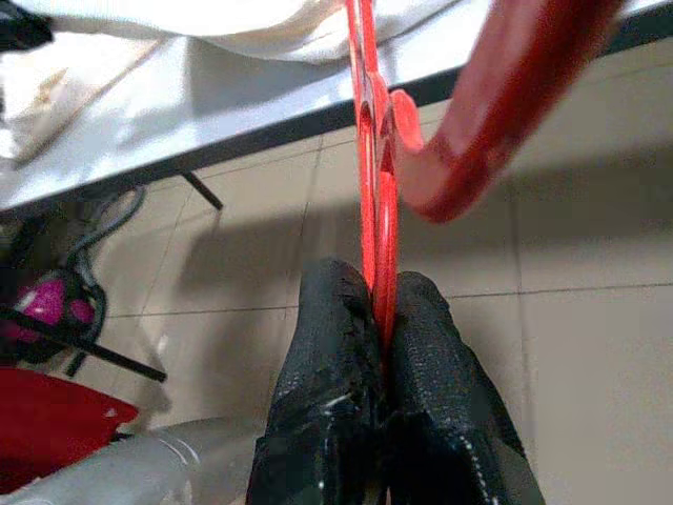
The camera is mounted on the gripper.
Operator: Would you say the spot at (81, 68) sits under 11 inches away from the camera?
Robot: Nope.
Operator: Would you say the spot at (21, 88) sits under 7 inches away from the camera?
Robot: Nope.
Operator: Would you say the spot at (398, 388) sits under 5 inches away from the camera?
Robot: Yep.
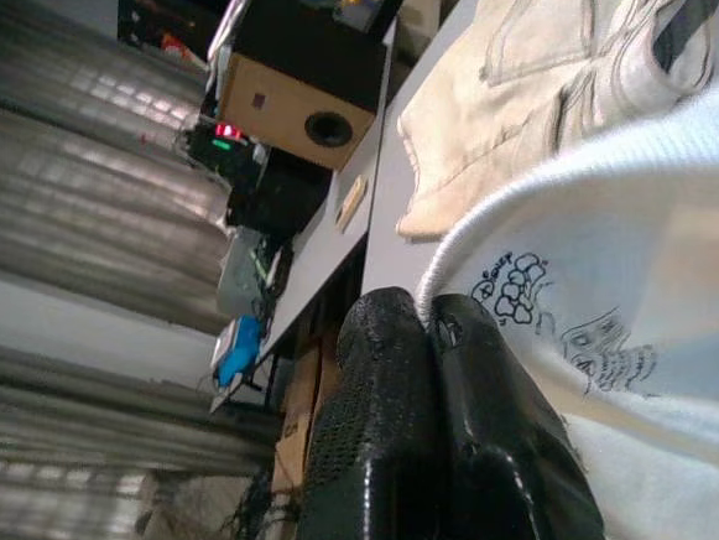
Operator: Would you say the spot at (329, 118) sits under 50 inches away from the camera?
Robot: Yep.
Operator: Would you say the spot at (472, 65) sits under 47 inches away from the camera?
Robot: Yep.
Operator: Would you say the spot at (288, 148) sits under 70 inches away from the camera?
Robot: Yep.
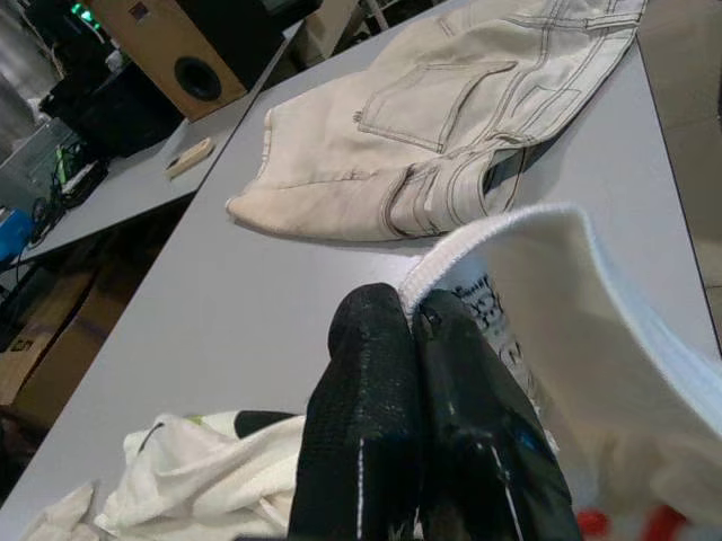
Operator: Would you say the spot at (362, 92) sits under 50 inches away from the camera?
Robot: Yep.
Operator: Would you say the spot at (100, 299) sits under 110 inches away from the camera?
Robot: Yep.
Operator: Would you say the spot at (308, 444) sits under 2 inches away from the camera?
Robot: Nope.
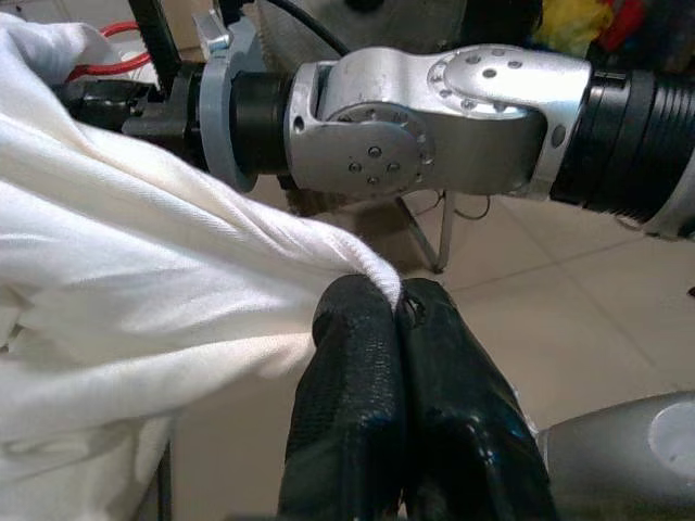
Operator: Would you say the spot at (599, 480) sits under 20 inches away from the camera?
Robot: Yep.
Operator: Would you say the spot at (245, 201) sits under 6.9 inches away from the camera?
Robot: Yep.
Operator: Would you say the spot at (599, 452) sits under 24 inches away from the camera?
Robot: Yep.
